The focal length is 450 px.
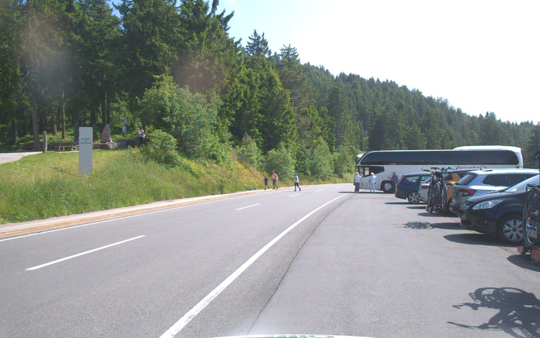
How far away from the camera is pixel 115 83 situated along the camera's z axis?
2024 inches

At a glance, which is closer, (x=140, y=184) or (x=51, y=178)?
(x=51, y=178)

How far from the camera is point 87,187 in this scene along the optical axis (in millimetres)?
20717

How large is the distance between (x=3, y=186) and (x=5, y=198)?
0.81 m

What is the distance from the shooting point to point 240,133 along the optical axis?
63.8 meters

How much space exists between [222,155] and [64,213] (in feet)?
85.6

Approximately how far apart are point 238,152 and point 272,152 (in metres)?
8.32

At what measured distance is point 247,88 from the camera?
6281 centimetres

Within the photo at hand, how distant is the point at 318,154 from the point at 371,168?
133 ft

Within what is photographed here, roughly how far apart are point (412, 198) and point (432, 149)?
51.5 ft

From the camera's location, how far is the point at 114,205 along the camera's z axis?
71.0 feet

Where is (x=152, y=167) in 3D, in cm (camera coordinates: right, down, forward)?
(-801, 6, 2973)

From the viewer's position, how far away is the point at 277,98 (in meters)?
67.5

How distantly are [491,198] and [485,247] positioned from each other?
144cm

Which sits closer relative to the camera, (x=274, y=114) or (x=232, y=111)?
(x=232, y=111)

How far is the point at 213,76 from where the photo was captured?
46.1 m

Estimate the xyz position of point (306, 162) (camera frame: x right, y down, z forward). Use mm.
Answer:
(5419, -673, 75330)

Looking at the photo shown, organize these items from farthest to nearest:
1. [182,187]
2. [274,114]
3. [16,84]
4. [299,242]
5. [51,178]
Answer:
[274,114]
[16,84]
[182,187]
[51,178]
[299,242]

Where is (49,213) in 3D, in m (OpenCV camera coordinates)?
(-8.48, 1.71, 17.07)

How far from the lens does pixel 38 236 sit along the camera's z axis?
465 inches

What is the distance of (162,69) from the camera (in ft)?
145

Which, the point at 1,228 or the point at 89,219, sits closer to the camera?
the point at 1,228

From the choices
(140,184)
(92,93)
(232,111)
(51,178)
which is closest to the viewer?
(51,178)
